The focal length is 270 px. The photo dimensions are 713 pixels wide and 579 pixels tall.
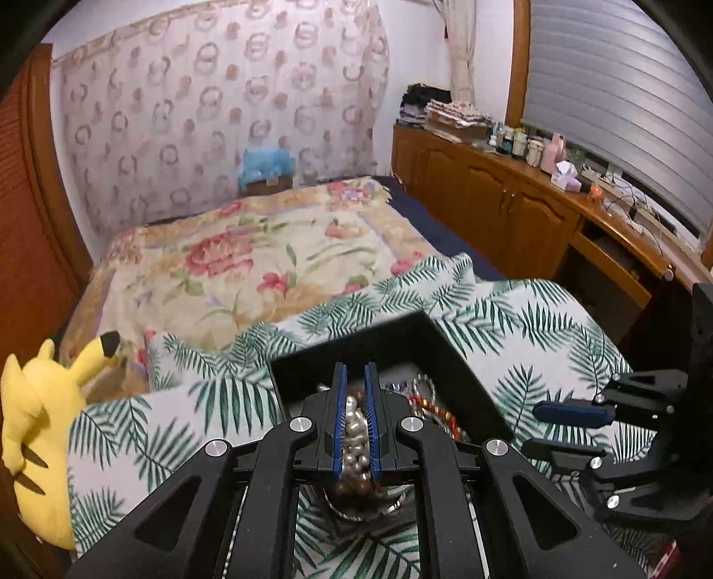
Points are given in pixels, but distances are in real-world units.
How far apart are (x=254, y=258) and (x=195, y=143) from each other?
122.3 cm

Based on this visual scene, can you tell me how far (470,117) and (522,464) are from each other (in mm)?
1723

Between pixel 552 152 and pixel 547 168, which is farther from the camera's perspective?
pixel 547 168

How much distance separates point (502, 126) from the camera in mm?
1319

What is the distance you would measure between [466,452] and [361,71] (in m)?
2.10

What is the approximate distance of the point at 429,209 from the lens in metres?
1.80

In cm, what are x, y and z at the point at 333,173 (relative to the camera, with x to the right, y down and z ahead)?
(-16.4, -95.6, 185.3)

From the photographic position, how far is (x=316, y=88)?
1.40m

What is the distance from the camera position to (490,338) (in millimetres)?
271

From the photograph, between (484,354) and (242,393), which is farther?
(484,354)

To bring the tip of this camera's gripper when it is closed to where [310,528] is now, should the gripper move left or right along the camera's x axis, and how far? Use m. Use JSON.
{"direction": "left", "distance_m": 0.032}

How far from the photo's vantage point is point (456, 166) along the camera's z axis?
1.42m

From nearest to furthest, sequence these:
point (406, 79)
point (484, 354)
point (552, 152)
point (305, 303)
point (484, 354) < point (305, 303) < point (552, 152) < point (406, 79)

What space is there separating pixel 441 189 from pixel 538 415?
1726 millimetres

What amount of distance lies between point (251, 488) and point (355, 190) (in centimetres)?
131.9

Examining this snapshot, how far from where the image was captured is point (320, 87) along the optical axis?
1401 millimetres

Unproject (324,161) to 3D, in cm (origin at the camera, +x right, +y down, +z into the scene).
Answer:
(-22.7, -101.7, 177.4)

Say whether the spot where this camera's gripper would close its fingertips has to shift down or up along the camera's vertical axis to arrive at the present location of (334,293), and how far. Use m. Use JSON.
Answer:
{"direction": "up", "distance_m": 0.061}

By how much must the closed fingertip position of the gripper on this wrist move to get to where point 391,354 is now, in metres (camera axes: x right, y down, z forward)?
(0.030, 0.009, 0.100)

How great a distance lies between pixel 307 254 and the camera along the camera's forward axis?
2.840 ft

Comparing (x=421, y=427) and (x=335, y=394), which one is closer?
(x=421, y=427)

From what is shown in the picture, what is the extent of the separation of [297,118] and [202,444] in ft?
6.32

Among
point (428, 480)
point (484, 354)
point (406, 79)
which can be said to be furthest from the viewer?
point (406, 79)

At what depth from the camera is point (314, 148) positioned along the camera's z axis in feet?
5.54

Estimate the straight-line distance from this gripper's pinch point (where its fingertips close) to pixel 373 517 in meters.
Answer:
0.11

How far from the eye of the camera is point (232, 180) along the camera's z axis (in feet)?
5.28

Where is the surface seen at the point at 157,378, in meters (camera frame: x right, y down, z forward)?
(-0.425, 0.162, 0.458)
